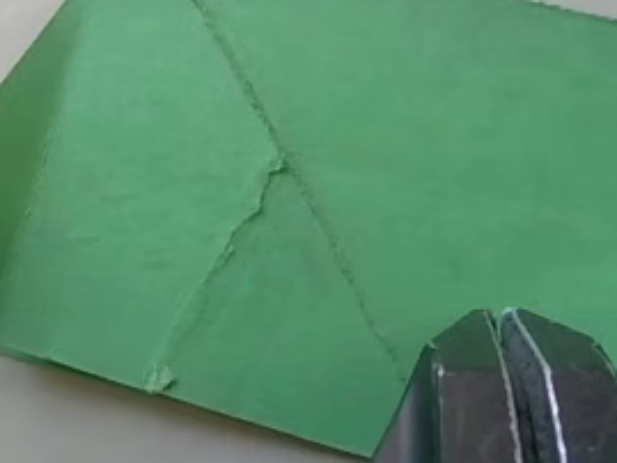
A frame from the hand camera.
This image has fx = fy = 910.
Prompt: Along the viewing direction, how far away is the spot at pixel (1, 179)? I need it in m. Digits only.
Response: 0.117

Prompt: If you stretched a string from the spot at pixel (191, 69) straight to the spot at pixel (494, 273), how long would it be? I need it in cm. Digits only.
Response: 4.9

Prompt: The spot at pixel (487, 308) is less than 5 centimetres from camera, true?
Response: no

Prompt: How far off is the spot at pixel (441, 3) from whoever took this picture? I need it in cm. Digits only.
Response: 12.9

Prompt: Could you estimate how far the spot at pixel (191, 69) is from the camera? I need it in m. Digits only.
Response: 0.124

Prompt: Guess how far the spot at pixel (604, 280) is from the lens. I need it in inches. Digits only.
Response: 4.0

